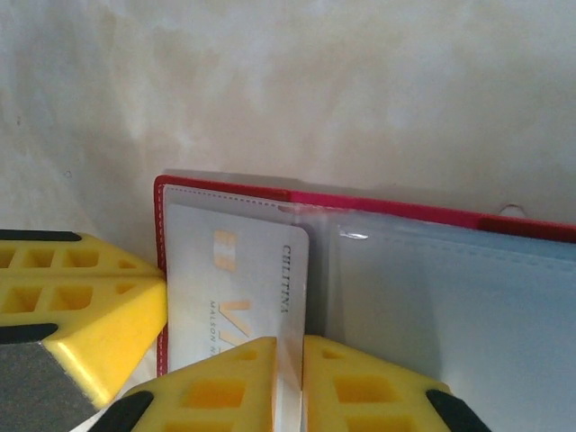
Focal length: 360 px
Prompt: how far is the hand from the thin credit card at the finger tips
Use centimetres. Roughly is fine.
Response: 3

